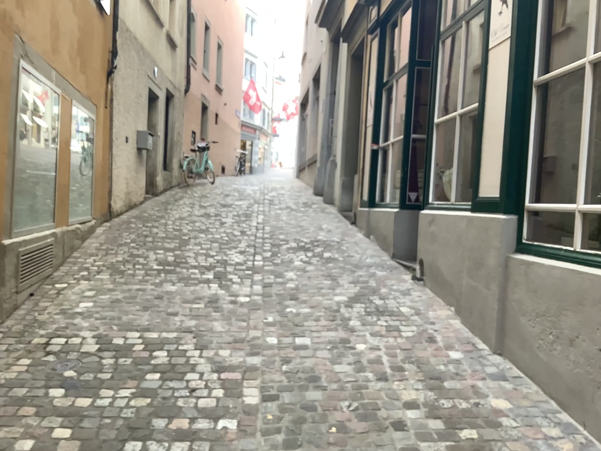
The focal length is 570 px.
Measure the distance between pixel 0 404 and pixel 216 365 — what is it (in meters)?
1.08

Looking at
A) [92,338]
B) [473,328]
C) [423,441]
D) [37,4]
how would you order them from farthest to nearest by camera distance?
[37,4], [473,328], [92,338], [423,441]

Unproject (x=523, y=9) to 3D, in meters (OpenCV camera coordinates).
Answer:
(1.33, -1.29, 3.38)

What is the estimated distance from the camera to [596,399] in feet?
8.20

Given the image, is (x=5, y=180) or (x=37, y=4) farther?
(x=37, y=4)

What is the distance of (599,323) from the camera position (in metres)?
2.51

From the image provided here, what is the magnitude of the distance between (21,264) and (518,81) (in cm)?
363

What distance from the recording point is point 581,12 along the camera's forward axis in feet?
10.3

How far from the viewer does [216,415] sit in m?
2.63

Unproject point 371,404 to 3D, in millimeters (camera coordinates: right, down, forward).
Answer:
(347, 879, 2781)

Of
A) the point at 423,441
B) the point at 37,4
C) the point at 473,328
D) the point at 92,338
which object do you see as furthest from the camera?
the point at 37,4

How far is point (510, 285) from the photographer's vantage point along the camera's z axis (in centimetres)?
334

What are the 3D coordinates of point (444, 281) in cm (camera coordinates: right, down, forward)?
(115, 44, 452)

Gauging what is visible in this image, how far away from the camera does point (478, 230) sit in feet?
12.4

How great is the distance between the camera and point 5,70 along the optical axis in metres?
3.57

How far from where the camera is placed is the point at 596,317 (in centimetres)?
253

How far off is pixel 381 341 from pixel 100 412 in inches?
69.6

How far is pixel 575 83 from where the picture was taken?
3.20 metres

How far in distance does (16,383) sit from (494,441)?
2334 mm

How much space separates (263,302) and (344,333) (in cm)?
88

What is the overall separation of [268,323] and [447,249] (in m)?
1.57

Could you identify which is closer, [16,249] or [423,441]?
[423,441]

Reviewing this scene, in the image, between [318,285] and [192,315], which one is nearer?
[192,315]
